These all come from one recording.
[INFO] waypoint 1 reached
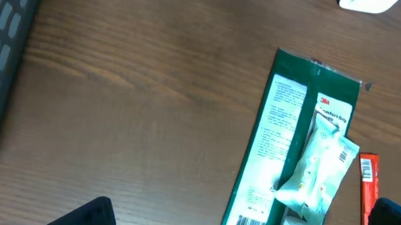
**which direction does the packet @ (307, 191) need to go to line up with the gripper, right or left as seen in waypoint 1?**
Left

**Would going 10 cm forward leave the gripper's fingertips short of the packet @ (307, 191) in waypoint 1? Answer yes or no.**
Yes

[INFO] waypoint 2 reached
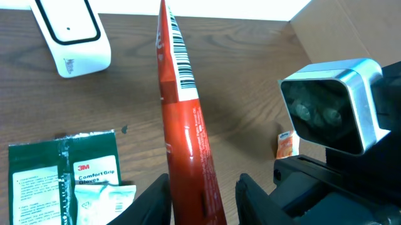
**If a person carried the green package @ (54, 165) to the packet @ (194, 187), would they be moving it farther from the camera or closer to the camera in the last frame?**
Closer

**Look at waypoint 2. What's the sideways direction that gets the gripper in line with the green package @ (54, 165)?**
Left

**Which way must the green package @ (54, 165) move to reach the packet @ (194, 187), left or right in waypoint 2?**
Right

